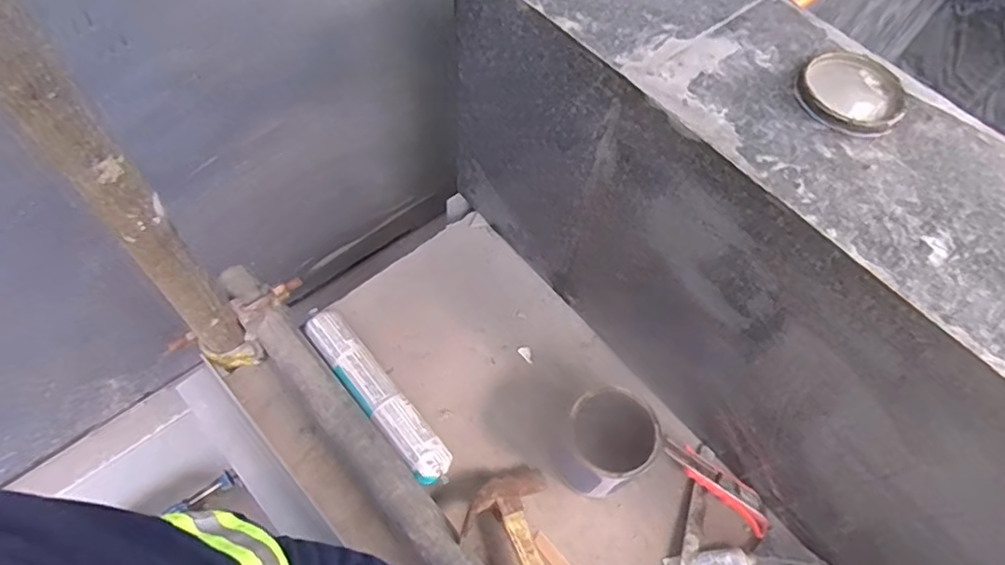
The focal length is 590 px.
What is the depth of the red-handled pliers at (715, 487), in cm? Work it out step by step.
Edges: (665, 437), (769, 529)
True size parallel to the image plane: about 17.1 cm
Size in the image = sqrt((769 - 665)^2 + (529 - 437)^2) = 139 px
Distance = focal length * true size / size in the image = 590 * 17.1 / 139 = 72.6 cm
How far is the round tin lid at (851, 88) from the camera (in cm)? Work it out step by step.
Edges: (797, 94), (906, 94)
True size parallel to the image plane: about 9.2 cm
Size in the image = 906 - 797 = 109 px
Distance = focal length * true size / size in the image = 590 * 9.2 / 109 = 49.8 cm
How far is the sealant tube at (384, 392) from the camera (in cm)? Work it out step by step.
Edges: (314, 313), (446, 481)
True size parallel to the image plane: about 27.6 cm
Size in the image = sqrt((446 - 314)^2 + (481 - 313)^2) = 214 px
Distance = focal length * true size / size in the image = 590 * 27.6 / 214 = 76.1 cm
